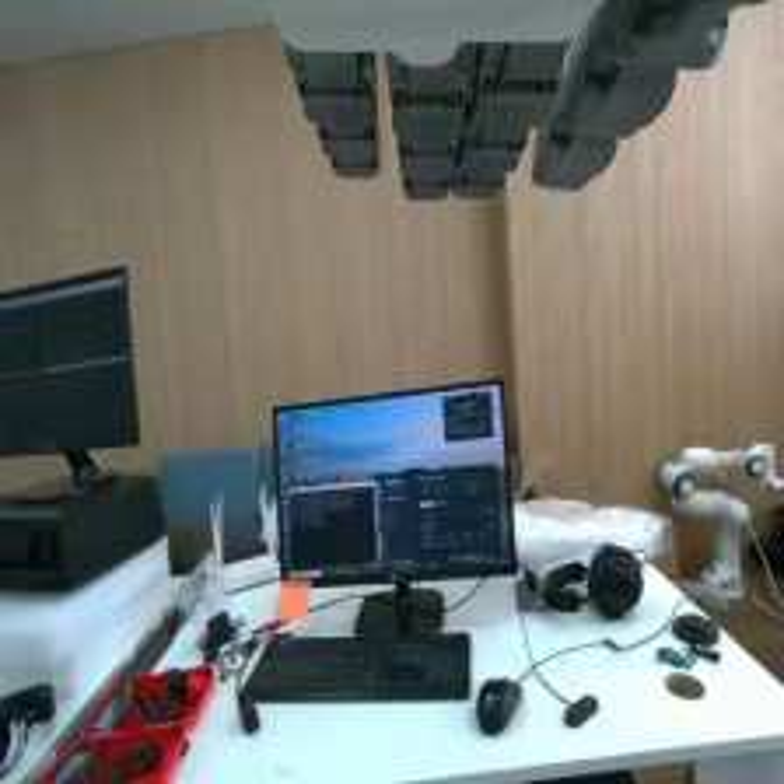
1. Roughly how long would you say the monitor at x=400, y=488 is?
A. 15.4 cm
B. 52.2 cm
C. 34.7 cm
D. 23.1 cm
B
